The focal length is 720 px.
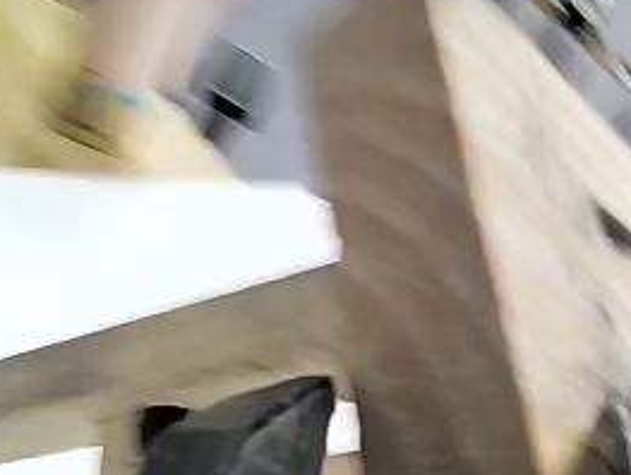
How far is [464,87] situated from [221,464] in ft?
0.210

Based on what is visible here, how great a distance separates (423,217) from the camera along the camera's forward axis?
0.328 ft

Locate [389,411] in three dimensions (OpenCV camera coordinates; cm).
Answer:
(1.0, 2.3, 9.4)

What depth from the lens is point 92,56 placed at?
621 millimetres

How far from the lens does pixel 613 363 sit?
99 mm

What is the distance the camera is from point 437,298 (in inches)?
3.72

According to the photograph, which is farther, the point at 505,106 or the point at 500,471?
the point at 505,106

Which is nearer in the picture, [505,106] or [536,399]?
[536,399]

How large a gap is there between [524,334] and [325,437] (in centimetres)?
2.9

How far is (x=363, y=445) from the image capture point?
0.096 m

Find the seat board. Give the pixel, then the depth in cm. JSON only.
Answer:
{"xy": [495, 421], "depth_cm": 8.4}

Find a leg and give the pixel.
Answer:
(85, 385)

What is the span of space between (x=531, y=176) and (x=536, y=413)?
4.4cm

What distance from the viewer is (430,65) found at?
0.108 meters

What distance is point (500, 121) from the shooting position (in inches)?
4.42

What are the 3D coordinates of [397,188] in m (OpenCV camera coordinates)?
(0.012, -0.007, 0.104)

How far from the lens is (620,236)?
0.421 ft
